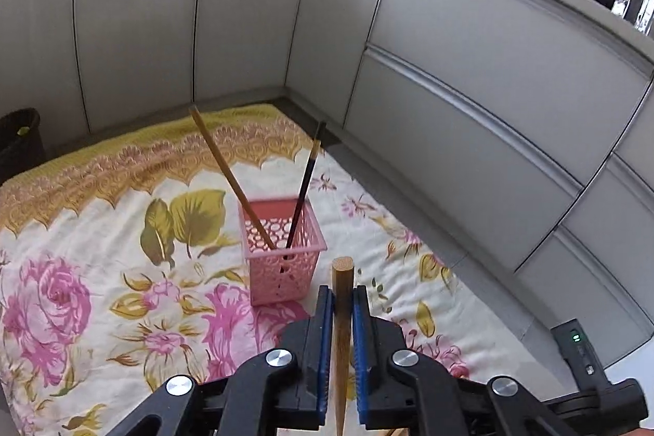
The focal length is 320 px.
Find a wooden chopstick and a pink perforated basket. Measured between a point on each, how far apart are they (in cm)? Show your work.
Wooden chopstick: at (253, 219), depth ≈ 31.8 cm
Pink perforated basket: at (279, 277), depth ≈ 31.4 cm
Difference in the image plane ≈ 6.5 cm
Depth difference = 31.8 − 31.4 = 0.4 cm
Distance = √(difference in the image plane² + depth difference²) = √(6.5² + 0.4²) = 6.5 cm
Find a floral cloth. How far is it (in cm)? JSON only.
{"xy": [112, 296], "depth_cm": 29.2}
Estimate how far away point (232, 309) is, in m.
0.334
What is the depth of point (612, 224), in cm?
52.9
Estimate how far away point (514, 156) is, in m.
0.677
